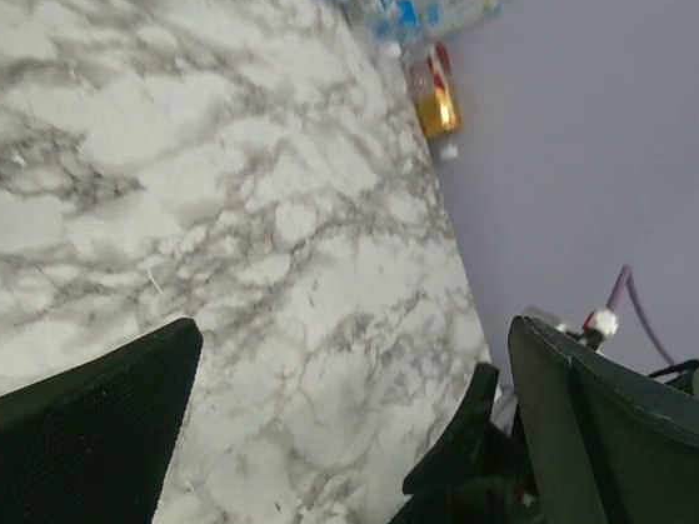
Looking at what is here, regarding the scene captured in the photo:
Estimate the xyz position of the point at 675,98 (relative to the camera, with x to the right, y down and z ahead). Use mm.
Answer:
(452, -227, 720)

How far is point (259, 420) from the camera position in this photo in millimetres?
469

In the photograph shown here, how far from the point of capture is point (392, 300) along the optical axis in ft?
2.245

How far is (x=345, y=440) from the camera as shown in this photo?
0.549m

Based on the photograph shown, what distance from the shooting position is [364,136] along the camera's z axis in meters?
0.732

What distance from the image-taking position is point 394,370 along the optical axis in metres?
0.653

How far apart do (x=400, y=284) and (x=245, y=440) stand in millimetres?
325

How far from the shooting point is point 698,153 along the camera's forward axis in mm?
714

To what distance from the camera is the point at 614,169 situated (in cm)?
77.7

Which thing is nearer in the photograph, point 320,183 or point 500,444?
point 500,444

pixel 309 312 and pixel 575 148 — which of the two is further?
pixel 575 148

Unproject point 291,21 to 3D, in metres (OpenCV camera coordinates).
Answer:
(-0.069, -0.291, 0.660)

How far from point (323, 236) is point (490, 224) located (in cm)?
39.7

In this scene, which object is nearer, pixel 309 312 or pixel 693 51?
pixel 309 312

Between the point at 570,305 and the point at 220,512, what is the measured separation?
0.631 m

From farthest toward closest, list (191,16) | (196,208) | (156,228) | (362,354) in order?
1. (362,354)
2. (191,16)
3. (196,208)
4. (156,228)

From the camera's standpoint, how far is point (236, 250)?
0.497 metres

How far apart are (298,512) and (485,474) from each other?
16.7cm

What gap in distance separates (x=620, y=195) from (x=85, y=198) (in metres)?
0.705

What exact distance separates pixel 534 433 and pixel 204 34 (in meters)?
0.518

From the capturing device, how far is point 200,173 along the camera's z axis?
0.485 m

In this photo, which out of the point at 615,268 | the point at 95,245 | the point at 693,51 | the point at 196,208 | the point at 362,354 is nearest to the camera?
the point at 95,245

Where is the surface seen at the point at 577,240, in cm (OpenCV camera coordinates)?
(35.4, -3.3, 82.2)
